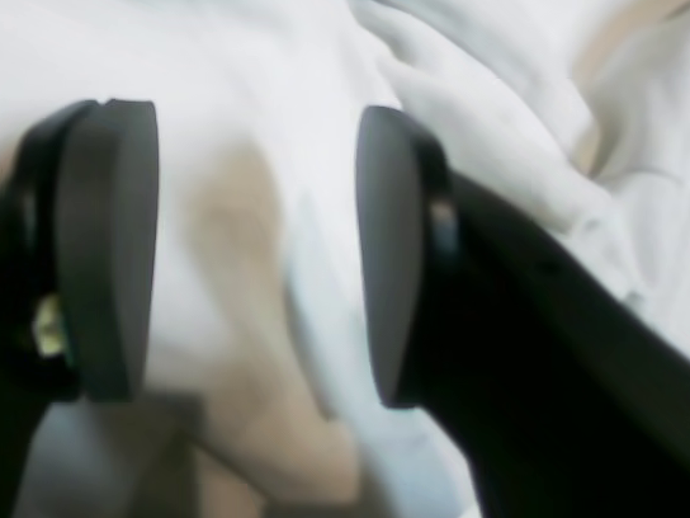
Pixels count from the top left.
* **the point at (166, 286) depth:** 13.2 cm
* **viewer distance to the point at (245, 78):** 14.0 cm
* **the point at (166, 286) to the point at (542, 59) straight line:** 9.3 cm
* **Euclidean the point at (552, 132)–the point at (234, 26):** 7.2 cm
* **true distance the point at (245, 78) to the point at (193, 98):** 1.2 cm
